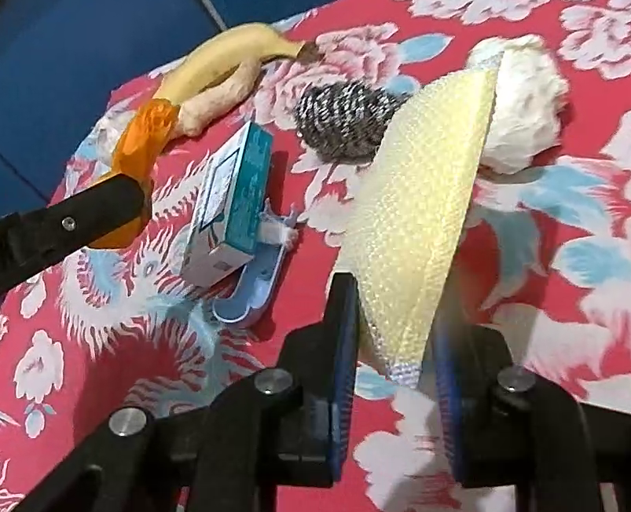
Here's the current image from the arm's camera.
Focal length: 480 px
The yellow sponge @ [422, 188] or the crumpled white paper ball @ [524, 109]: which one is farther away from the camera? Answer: The crumpled white paper ball.
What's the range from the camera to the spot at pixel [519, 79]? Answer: 18.5 centimeters.
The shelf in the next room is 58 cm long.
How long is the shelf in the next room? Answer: The shelf in the next room is 58 cm long.
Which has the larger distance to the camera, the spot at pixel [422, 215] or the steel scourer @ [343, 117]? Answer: The steel scourer @ [343, 117].
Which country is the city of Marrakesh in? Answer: Marrakesh is in Morocco.
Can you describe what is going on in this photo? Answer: A black gripper is holding a pale yellow, textured pad over a patterned cloth. Around it are a banana, a dark grey scourer-like bundle, a crumpled white object, a teal and white box, a blue plastic item and something orange. Another black gripper-like part reaches in from the left.
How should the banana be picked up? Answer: Gently, so it doesn't bruise
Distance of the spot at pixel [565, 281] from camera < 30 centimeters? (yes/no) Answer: Yes.
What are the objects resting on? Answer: A red cloth with a floral pattern
